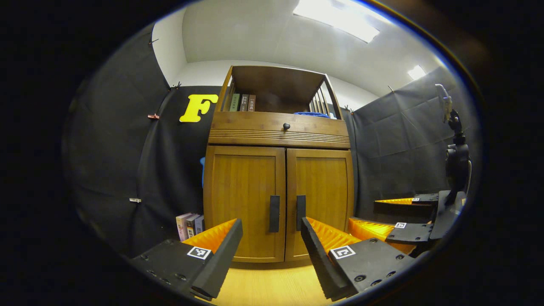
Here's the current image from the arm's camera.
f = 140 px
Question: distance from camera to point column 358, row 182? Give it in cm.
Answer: about 112.0 cm

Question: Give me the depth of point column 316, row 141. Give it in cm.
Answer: about 49.6 cm

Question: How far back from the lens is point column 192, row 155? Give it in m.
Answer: about 0.842 m

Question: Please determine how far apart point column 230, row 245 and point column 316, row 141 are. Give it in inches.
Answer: about 18.9 in

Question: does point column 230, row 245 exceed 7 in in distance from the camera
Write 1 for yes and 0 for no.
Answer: 0

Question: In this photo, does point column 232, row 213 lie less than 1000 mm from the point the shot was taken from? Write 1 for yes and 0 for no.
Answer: 1

